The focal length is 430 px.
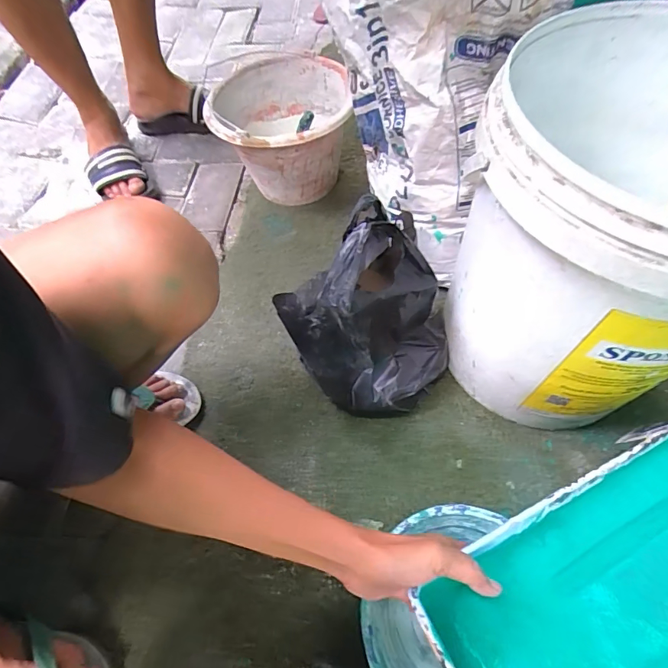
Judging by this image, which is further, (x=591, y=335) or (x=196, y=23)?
(x=196, y=23)

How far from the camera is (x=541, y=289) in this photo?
0.37 m

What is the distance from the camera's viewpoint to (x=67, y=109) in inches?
40.58

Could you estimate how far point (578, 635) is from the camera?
0.37 metres

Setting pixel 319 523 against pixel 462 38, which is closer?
pixel 319 523

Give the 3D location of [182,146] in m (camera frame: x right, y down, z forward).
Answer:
(-0.342, -0.423, 0.965)

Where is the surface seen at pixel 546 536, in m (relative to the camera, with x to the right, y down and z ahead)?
(0.195, 0.185, 0.392)

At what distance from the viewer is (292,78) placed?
78.8 cm

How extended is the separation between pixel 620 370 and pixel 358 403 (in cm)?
29.0

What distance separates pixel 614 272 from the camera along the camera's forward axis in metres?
0.29

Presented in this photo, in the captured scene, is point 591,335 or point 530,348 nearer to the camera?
point 591,335

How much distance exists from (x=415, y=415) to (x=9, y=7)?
84.2 centimetres

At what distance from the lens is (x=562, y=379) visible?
44.1cm

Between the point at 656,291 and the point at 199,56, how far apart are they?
127.6cm

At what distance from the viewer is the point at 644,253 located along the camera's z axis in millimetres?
274

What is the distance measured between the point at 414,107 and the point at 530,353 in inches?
11.95

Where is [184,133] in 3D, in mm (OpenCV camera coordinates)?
(-339, -456, 971)

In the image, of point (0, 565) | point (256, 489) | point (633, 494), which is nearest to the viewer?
point (256, 489)

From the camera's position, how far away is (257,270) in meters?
0.73

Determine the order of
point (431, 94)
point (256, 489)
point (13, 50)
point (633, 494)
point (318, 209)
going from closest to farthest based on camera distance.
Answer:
point (256, 489) → point (633, 494) → point (431, 94) → point (318, 209) → point (13, 50)

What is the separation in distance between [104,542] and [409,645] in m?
0.38

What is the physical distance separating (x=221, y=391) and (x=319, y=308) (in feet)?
0.84

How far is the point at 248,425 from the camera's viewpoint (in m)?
0.59
